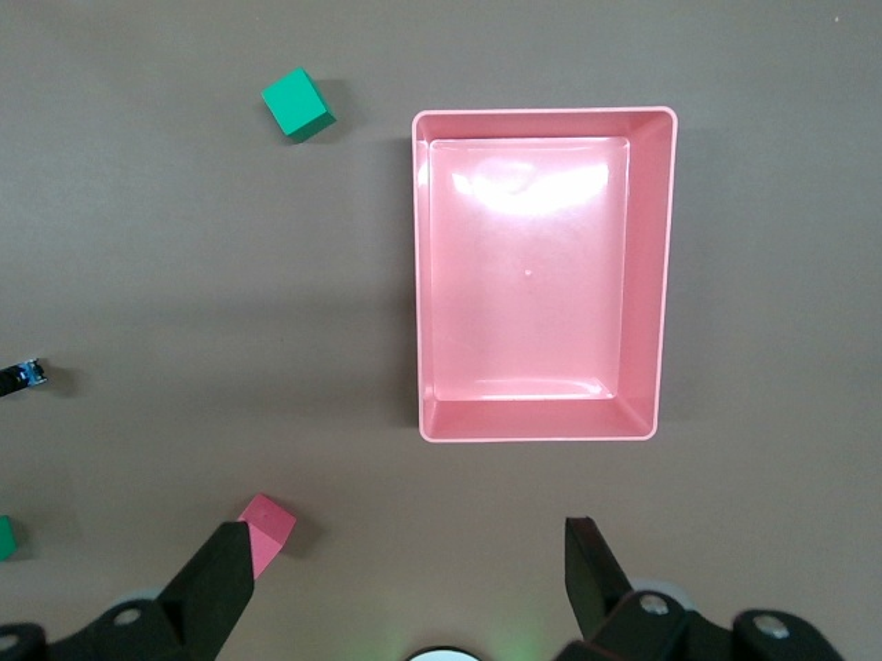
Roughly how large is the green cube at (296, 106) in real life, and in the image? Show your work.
Physical size ≈ 5.3 cm
Opposite edges: (276, 120), (320, 92)
Size in the image = √((320 − 276)² + (120 − 92)²) = 52 px
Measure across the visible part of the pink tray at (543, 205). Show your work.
Physical size ≈ 32.4 cm
Opposite edges: (544, 110), (549, 440)
Size in the image = √((549 − 544)² + (440 − 110)²) = 330 px
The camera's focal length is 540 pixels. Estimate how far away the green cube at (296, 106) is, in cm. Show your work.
Distance = focal length × physical size ÷ size in the image = 540 × 5.3 ÷ 52 = 55.0 cm
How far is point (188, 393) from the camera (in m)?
0.65
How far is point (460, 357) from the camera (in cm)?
62.9
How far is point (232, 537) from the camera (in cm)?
13.7
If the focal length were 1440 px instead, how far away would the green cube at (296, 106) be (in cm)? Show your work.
Distance = focal length × physical size ÷ size in the image = 1440 × 5.3 ÷ 52 = 146.8 cm
